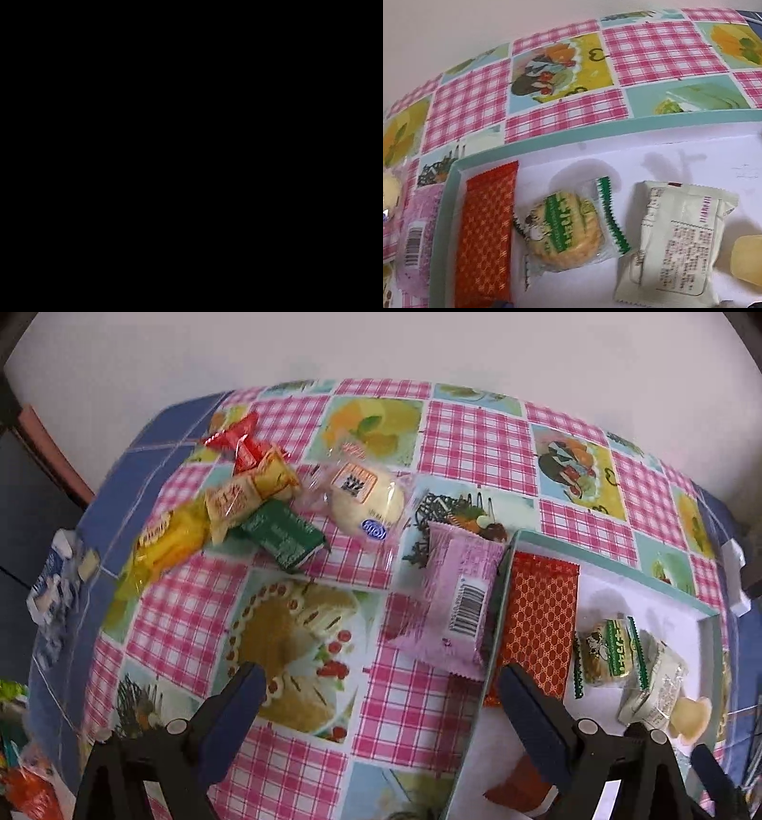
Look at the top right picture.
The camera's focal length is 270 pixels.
Euclidean the spot at pixel (x=686, y=254)–the yellow jelly cup at (x=761, y=260): 4 cm
depth reading for the yellow jelly cup at (x=761, y=260): 12 cm
lens-to-spot at pixel (x=609, y=88) distance: 28 cm
the cream packet at (x=676, y=246) vs the red patterned bar at (x=484, y=238) closest: the cream packet
estimated depth of the green wrapper at (x=565, y=228): 17 cm
